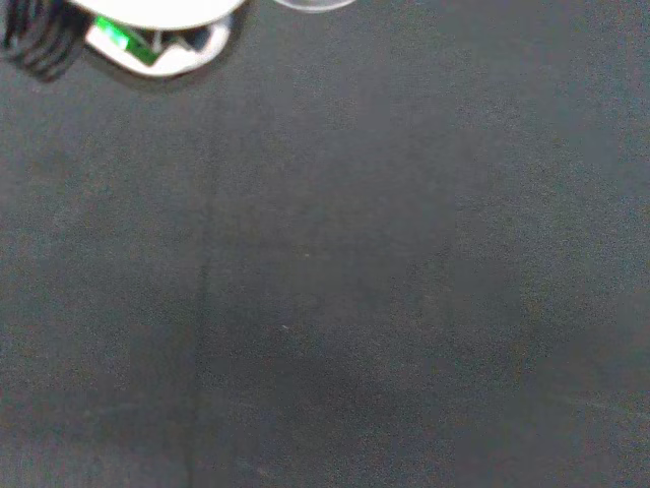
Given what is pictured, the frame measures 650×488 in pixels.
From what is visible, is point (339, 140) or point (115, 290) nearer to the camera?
point (115, 290)

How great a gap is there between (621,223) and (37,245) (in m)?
0.23

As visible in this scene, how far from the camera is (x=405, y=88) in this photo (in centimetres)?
27.9

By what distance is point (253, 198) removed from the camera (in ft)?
0.81

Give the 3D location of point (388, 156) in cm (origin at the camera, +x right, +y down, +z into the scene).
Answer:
(2.6, -3.8, 26.4)

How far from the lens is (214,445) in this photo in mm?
210

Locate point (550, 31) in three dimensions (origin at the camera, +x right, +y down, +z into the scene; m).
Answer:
(0.109, -0.105, 0.306)

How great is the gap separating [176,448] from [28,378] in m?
0.06

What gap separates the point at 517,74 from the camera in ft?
0.96

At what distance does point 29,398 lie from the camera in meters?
0.21

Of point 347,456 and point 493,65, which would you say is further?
point 493,65

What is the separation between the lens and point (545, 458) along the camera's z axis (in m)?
0.23

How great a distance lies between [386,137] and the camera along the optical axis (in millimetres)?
268

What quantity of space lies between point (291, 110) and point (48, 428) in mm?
153

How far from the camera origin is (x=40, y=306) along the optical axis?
0.22 meters

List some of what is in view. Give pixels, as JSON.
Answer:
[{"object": "weighing funnel", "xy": [306, 3]}]

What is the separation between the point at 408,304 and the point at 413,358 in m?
0.02
